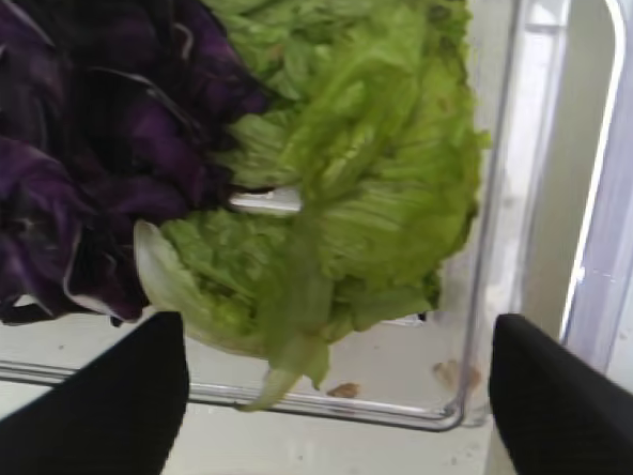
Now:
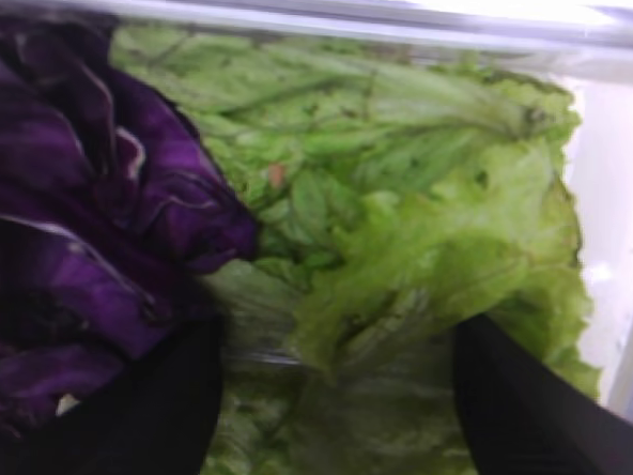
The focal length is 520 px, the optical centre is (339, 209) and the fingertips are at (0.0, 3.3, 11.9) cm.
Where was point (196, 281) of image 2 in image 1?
[224, 131]
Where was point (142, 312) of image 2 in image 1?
[190, 142]
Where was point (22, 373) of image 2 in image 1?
[112, 192]
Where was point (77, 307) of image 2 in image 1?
[147, 151]
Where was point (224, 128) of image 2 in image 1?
[241, 23]
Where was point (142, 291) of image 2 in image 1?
[192, 119]
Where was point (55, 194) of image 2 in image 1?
[137, 69]
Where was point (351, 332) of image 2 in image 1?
[325, 164]
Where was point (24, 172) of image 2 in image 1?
[118, 51]
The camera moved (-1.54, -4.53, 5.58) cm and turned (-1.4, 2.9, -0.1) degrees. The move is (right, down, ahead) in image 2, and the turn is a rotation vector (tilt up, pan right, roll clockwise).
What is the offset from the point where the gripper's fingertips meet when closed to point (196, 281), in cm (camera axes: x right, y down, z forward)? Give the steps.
Same point in image 1: (224, 131)
Lens distortion: small
With the camera's turn undone = (224, 131) rotated by (1.4, -2.9, 0.1) degrees = (196, 117)
Shift in y = 117 - 281 = -164 px
Pixels from centre = 117 - 209 = -92 px
Depth = (focal length · move down - pixels from centre · move ahead) / shift = (520 · (-4.53) - (-92) · 5.58) / (-164) = (-2355.6 - (-513.36)) / (-164) = -1842.24 / (-164) = 11.2 cm
Right of the camera = (x - centre x) · depth / focal length = (196 - 339) · 11.2 / 520 = -3.1 cm
Down from the camera = (y - centre y) · depth / focal length = (281 - 209) · 11.2 / 520 = 1.6 cm
From the fingertips = (right, down, depth) - fingertips = (-3.1, 1.6, 11.2) - (0.0, 3.3, 11.9) = (-3.1, -1.7, -0.7) cm
Between the fingers? no
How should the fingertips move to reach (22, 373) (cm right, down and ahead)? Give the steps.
Same point in image 1: (112, 192)
Lens distortion: small
With the camera's turn undone = (112, 192) rotated by (1.4, -2.9, 0.1) degrees = (80, 178)
Shift in y = 178 - 373 = -195 px
Pixels from centre = 178 - 209 = -31 px
Depth = (focal length · move down - pixels from centre · move ahead) / shift = (520 · (-4.53) - (-31) · 5.58) / (-195) = (-2355.6 - (-172.98)) / (-195) = -2182.62 / (-195) = 11.2 cm
Right of the camera = (x - centre x) · depth / focal length = (22 - 339) · 11.2 / 520 = -6.8 cm
Down from the camera = (y - centre y) · depth / focal length = (373 - 209) · 11.2 / 520 = 3.5 cm
From the fingertips = (right, down, depth) - fingertips = (-6.8, 3.5, 11.2) - (0.0, 3.3, 11.9) = (-6.8, 0.2, -0.7) cm
Between the fingers? no
